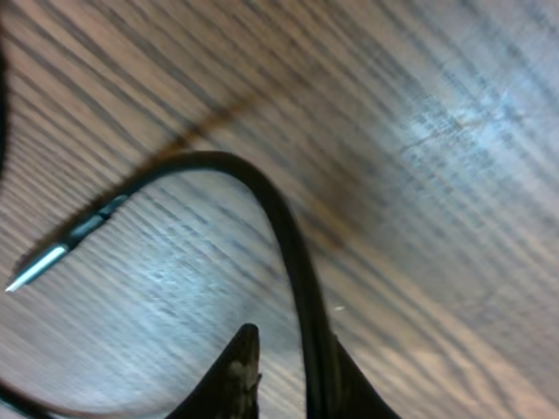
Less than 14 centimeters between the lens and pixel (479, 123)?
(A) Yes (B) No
(A) Yes
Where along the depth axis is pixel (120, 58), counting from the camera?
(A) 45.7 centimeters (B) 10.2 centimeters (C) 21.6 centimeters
(B) 10.2 centimeters
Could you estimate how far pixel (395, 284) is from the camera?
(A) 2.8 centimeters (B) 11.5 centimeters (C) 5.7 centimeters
(B) 11.5 centimeters
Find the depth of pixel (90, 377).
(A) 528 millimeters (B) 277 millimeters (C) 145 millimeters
(C) 145 millimeters
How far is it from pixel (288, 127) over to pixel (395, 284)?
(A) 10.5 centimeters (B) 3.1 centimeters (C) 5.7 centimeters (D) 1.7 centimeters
(C) 5.7 centimeters
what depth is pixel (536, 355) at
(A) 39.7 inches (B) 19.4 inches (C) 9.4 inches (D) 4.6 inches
(D) 4.6 inches
